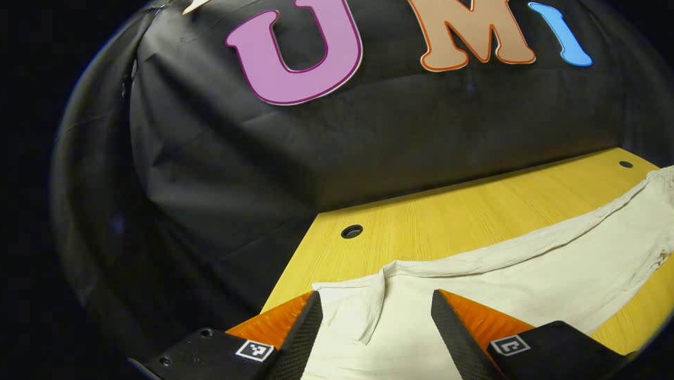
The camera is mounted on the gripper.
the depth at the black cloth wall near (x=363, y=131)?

46.4 cm

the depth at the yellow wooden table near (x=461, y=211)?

41.4 cm

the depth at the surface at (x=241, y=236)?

64.8 cm

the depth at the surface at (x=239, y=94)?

45.5 cm

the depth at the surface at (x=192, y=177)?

56.9 cm

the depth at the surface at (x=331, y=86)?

42.0 cm

